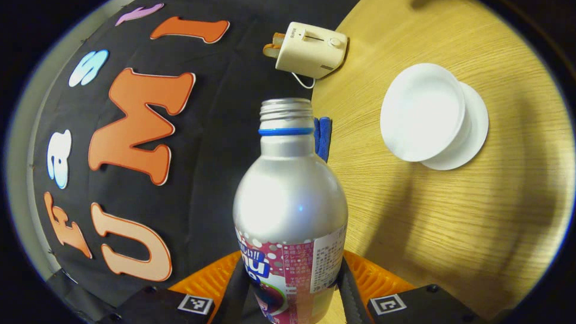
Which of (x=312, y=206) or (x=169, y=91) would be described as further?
(x=169, y=91)

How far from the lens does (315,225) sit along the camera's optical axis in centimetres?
7.4

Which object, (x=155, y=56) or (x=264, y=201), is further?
(x=155, y=56)

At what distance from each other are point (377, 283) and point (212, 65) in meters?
0.631

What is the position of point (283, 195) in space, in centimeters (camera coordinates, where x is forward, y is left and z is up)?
(7.6, 0.2, -1.5)

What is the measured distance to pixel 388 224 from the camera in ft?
0.550

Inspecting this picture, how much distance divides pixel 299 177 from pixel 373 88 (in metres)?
0.246

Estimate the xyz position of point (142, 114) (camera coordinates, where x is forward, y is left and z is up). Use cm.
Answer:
(39.8, 39.8, 15.6)

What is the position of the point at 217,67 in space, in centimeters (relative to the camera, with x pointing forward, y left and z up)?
(47.6, 20.9, 32.5)

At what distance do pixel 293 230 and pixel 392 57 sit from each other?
10.86 inches

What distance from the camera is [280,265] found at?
0.245 feet

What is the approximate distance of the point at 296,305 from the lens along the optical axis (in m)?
0.081

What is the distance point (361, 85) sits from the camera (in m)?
0.280

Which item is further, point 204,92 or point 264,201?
point 204,92

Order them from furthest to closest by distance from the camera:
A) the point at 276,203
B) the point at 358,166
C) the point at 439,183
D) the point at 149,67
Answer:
the point at 149,67, the point at 358,166, the point at 439,183, the point at 276,203

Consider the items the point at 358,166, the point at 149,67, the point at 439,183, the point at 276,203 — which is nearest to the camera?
the point at 276,203

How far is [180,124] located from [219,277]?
46.2cm

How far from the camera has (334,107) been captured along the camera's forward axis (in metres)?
0.382

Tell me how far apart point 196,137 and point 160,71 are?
28.9 cm

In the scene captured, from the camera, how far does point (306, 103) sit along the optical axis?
8.5cm

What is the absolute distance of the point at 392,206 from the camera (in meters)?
0.171

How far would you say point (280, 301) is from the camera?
0.082 m

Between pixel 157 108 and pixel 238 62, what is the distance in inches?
11.17
